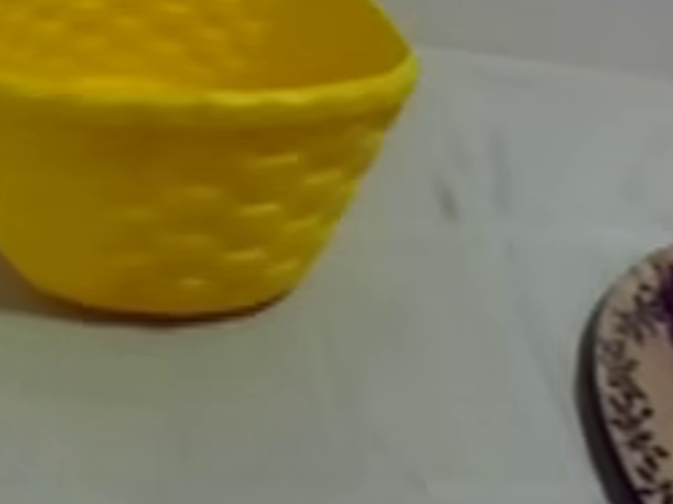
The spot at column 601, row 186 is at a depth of 608 mm.
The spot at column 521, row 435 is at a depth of 423 mm.
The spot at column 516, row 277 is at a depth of 514 mm.
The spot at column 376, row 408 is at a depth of 419 mm.
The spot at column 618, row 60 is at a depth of 745 mm.
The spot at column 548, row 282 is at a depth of 514 mm.
